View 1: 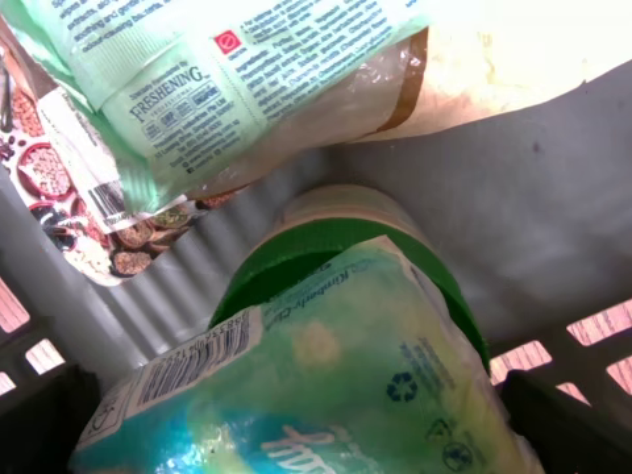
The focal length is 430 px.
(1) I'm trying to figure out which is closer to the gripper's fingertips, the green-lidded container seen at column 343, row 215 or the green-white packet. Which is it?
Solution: green-lidded container
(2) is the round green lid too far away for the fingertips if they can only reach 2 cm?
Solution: yep
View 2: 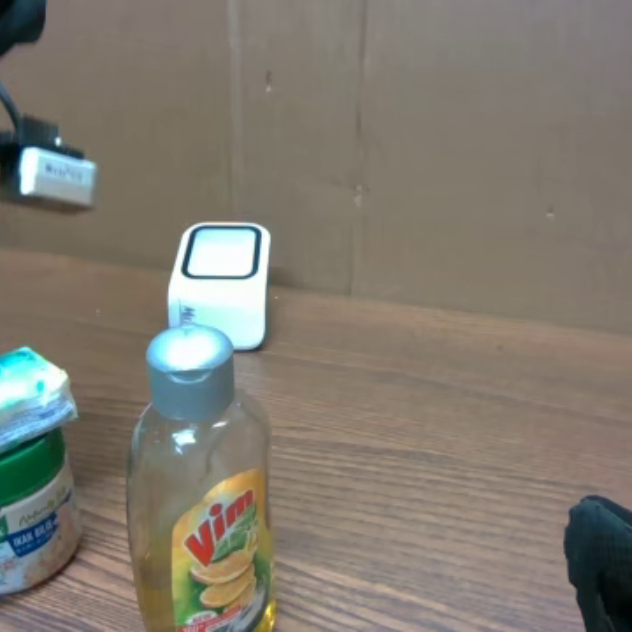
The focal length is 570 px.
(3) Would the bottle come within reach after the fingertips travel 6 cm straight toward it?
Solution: nope
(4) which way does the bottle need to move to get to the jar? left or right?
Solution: left
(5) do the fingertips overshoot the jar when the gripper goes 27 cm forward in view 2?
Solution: yep
